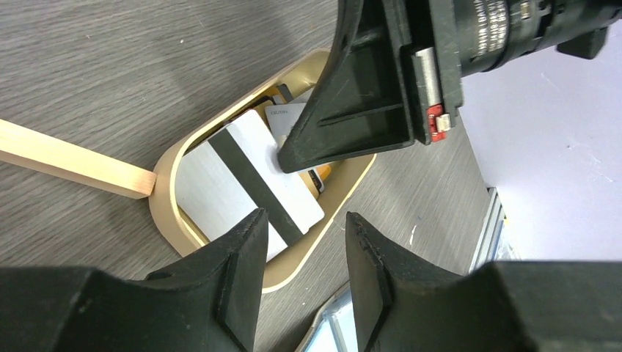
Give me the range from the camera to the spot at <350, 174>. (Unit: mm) 260
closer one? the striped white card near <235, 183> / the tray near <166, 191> tray
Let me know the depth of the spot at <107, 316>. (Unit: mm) 37
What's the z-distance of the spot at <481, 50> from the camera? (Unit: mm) 158
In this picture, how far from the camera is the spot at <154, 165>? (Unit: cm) 18.5
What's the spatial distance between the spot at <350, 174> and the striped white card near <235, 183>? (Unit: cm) 10.8
